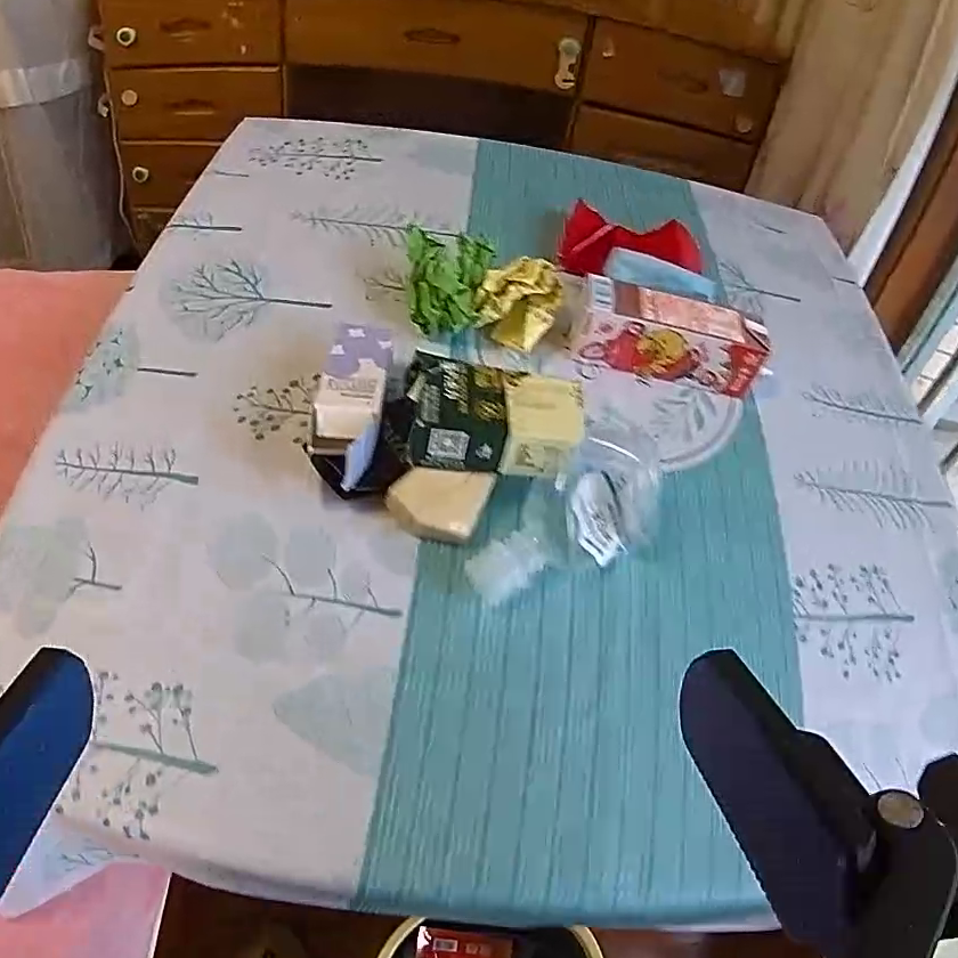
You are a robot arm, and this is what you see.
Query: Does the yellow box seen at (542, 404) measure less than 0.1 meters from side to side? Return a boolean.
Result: True
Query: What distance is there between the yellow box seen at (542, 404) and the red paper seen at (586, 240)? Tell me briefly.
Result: roughly 0.226 meters
